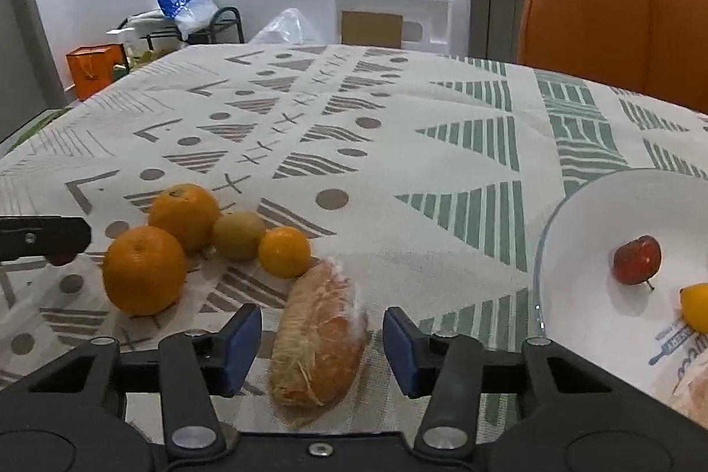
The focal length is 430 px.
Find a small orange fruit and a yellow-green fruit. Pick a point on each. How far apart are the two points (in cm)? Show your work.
Small orange fruit: pixel (186, 209), depth ≈ 21.5 cm
Yellow-green fruit: pixel (237, 233), depth ≈ 21.2 cm
Difference in the image plane ≈ 3.0 cm
Depth difference = 21.5 − 21.2 = 0.3 cm
Distance = √(difference in the image plane² + depth difference²) = √(3.0² + 0.3²) = 3.0 cm
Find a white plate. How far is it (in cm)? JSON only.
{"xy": [615, 326], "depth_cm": 15.8}
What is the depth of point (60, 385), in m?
0.07
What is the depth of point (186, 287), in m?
0.21
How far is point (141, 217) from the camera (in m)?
0.26
